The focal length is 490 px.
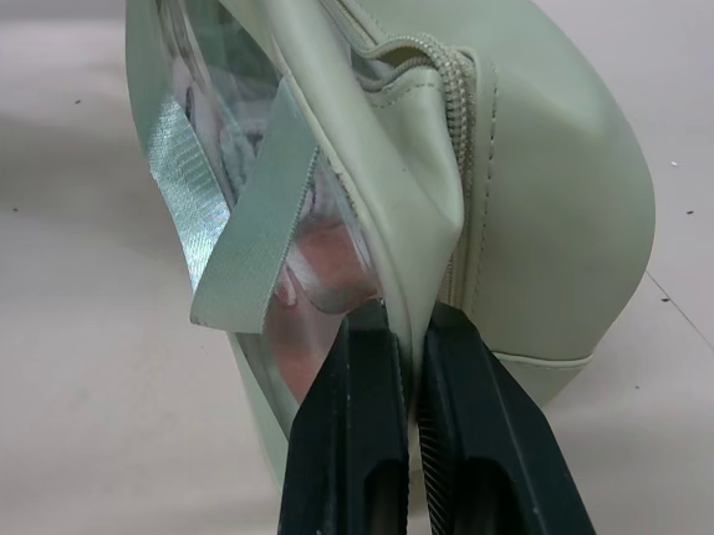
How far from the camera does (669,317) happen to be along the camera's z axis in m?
0.24

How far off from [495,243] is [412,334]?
0.04 meters

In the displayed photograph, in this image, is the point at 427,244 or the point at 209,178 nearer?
the point at 427,244

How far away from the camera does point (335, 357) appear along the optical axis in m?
0.07

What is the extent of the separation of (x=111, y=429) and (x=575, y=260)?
0.17 m

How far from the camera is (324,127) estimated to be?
85 millimetres

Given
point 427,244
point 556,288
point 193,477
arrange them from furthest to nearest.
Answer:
point 193,477 > point 556,288 > point 427,244

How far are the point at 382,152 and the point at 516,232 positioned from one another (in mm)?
37

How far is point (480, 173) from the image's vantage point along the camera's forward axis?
9.5 centimetres

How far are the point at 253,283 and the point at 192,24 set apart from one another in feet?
0.40

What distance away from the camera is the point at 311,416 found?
66mm

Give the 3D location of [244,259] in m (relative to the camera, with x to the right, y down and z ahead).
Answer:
(-0.030, -0.002, 0.131)

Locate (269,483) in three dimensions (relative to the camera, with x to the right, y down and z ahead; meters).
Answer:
(-0.032, 0.078, 0.177)

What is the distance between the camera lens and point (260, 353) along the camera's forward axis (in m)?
0.17

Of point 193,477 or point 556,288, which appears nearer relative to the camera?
point 556,288

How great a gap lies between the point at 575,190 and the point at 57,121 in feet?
1.03

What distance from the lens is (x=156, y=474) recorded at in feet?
0.58

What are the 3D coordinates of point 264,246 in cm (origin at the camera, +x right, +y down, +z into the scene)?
(-2.3, -0.5, 12.4)

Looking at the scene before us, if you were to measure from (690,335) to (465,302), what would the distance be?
7.16 inches

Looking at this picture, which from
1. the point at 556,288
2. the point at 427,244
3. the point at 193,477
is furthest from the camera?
the point at 193,477

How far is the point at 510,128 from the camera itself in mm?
92

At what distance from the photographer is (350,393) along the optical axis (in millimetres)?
66

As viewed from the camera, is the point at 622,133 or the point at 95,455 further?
the point at 95,455
